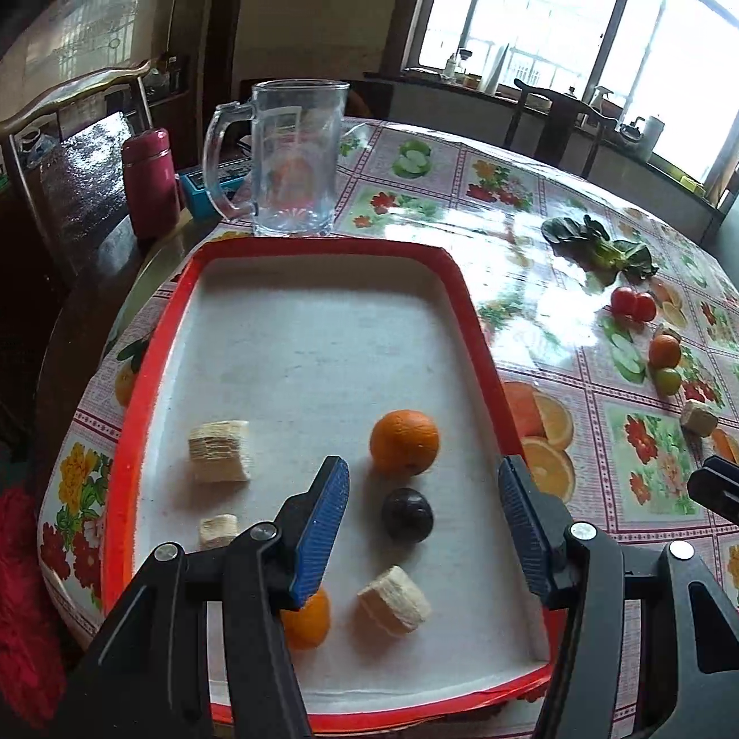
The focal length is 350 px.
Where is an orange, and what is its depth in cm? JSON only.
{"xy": [403, 437], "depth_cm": 16.2}
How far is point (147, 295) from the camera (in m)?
0.23
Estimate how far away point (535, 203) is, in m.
0.42
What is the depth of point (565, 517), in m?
0.08
